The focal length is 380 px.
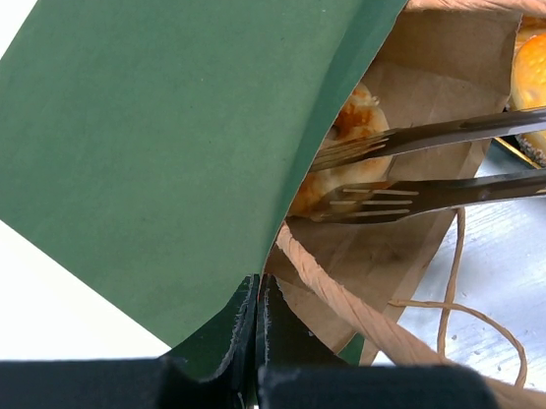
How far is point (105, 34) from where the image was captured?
210 mm

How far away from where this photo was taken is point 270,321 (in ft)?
0.313

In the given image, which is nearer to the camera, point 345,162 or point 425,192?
point 425,192

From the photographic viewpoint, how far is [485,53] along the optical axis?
200mm

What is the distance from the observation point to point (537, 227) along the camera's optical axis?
25.2 centimetres

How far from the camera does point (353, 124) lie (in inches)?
9.38

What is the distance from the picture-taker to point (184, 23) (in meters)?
0.192

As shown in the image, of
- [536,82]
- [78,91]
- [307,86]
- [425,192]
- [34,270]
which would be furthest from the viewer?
[34,270]

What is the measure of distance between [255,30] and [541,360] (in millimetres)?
257

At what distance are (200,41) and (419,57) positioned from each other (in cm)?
12.9

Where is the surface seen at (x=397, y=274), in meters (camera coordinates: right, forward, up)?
(0.077, 0.231, -0.043)

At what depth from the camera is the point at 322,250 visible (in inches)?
9.72

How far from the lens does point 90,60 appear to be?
0.211 m

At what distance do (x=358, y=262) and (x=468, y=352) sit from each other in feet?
0.312

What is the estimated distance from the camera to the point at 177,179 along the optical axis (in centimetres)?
17.8

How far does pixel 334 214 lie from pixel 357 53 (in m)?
0.103

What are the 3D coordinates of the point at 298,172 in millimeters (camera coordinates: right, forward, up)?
(10, 153, 13)

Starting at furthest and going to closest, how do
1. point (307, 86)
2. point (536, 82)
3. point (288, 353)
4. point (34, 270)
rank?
point (34, 270)
point (536, 82)
point (307, 86)
point (288, 353)

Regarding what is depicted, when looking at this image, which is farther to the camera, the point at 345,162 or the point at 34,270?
the point at 34,270

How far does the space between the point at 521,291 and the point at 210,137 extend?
223 millimetres

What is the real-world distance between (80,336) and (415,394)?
12.92 inches

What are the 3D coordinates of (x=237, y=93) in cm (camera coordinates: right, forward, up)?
(-1.6, 17.3, 4.9)

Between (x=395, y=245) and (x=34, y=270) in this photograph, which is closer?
(x=395, y=245)
